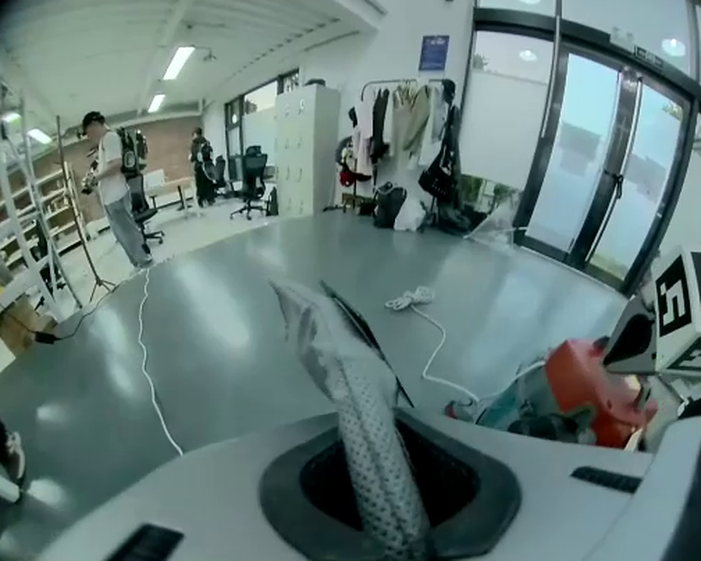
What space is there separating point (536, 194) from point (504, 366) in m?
2.37

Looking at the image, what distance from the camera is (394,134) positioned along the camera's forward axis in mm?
2045

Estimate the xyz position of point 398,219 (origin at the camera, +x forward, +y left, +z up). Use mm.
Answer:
(2104, -477, 634)

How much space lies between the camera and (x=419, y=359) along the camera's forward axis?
725 millimetres

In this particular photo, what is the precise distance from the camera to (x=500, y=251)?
1.88 meters

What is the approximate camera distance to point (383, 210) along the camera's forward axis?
2.10 m

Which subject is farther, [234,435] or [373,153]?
[373,153]

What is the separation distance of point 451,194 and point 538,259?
4.084 ft

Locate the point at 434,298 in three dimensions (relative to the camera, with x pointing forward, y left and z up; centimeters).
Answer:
(107.4, -45.1, -9.3)

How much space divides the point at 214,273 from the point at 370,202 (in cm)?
195.1

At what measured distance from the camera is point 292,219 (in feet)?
7.71

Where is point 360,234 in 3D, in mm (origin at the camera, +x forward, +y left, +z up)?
(1921, -90, 419)

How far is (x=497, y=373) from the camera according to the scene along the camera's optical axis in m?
0.65

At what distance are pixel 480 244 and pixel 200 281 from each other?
96.38 inches

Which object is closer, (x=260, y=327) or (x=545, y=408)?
(x=545, y=408)

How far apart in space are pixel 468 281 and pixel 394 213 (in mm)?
1132

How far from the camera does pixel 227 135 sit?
5167 mm

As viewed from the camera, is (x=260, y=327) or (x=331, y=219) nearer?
(x=260, y=327)

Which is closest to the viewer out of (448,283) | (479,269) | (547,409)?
(547,409)

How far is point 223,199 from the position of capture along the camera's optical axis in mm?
4787

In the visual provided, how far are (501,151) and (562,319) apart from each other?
2.10 m

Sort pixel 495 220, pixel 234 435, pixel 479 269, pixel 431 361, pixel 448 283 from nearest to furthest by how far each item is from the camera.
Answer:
pixel 234 435 → pixel 431 361 → pixel 448 283 → pixel 479 269 → pixel 495 220

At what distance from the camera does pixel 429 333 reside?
2.787 ft
